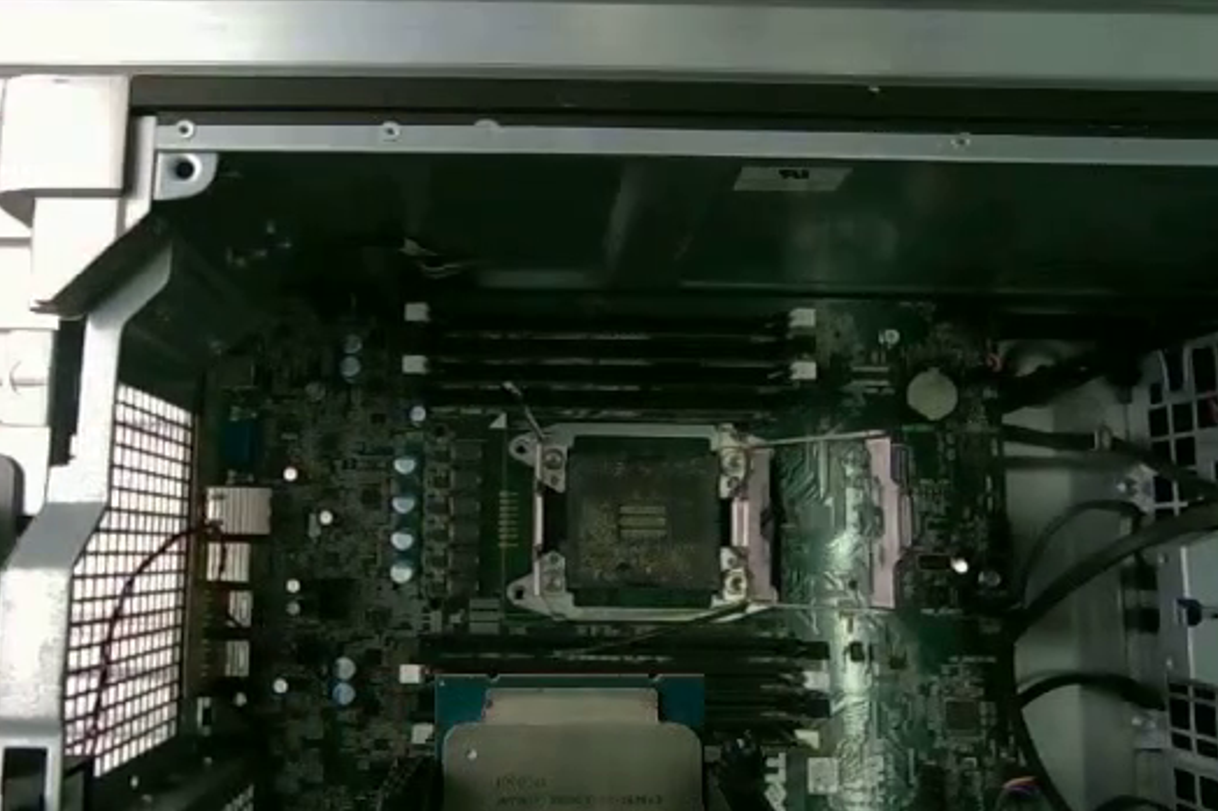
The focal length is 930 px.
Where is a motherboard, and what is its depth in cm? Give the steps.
Position in the image: (747, 503)
Edge pixels: (206, 582), (1003, 603)
Span in pixels = sqrt((1003 - 206)^2 + (603 - 582)^2) = 797 px
True span ≈ 30.1 cm
Depth = focal length * true span / span in pixels = 930 * 30.1 / 797 = 35.1 cm
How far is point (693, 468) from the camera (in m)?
0.359
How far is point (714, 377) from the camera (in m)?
0.364
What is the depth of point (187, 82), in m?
0.222
